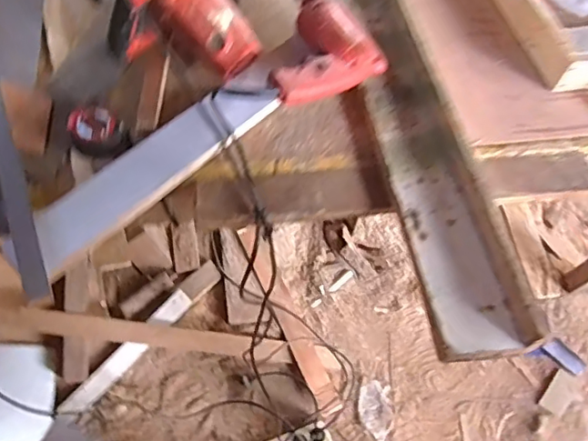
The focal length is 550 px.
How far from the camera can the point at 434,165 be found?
697mm

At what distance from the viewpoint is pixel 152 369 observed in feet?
4.393

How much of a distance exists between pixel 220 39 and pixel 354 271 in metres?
0.913

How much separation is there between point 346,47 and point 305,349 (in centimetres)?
87.4

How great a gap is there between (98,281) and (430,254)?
0.971 m

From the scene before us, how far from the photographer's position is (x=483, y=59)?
31.92 inches

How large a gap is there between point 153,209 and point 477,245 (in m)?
0.377

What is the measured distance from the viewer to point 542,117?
0.773m

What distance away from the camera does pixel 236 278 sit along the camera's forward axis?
146.2cm

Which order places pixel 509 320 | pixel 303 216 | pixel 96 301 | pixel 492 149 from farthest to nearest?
pixel 96 301 > pixel 492 149 > pixel 303 216 > pixel 509 320

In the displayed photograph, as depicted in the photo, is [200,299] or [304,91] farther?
[200,299]

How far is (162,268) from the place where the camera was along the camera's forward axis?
1446mm

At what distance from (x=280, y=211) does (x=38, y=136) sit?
0.324m

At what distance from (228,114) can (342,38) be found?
0.179 metres

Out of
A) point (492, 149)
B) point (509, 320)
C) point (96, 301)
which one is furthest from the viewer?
point (96, 301)

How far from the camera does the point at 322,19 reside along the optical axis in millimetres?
727

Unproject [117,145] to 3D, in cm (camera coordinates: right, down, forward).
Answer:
(-22.5, -9.5, 67.8)

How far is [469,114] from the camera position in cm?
75.5

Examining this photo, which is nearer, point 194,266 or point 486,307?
point 486,307

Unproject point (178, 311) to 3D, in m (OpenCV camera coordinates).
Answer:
(-0.295, 0.229, 1.370)

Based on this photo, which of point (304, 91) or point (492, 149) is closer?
point (304, 91)

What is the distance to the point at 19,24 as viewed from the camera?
77.6cm

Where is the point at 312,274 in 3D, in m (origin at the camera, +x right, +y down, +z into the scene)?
(0.041, 0.141, 1.473)
